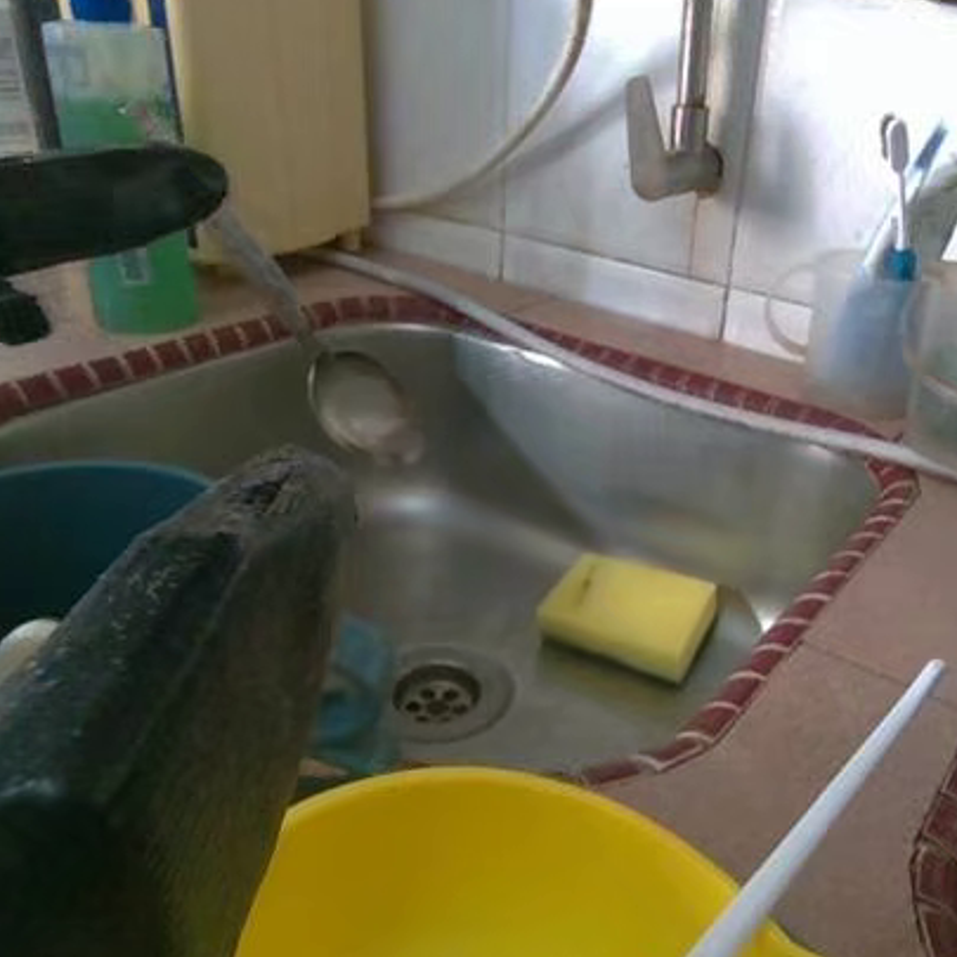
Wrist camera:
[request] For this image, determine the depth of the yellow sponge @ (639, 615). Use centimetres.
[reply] ~57 centimetres.
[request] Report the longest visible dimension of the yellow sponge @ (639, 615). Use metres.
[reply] ~0.10 metres.
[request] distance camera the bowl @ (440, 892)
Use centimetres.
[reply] ~18 centimetres.
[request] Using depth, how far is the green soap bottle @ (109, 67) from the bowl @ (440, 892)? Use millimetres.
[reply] ~498 millimetres.
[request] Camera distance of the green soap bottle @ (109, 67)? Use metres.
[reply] ~0.51 metres.
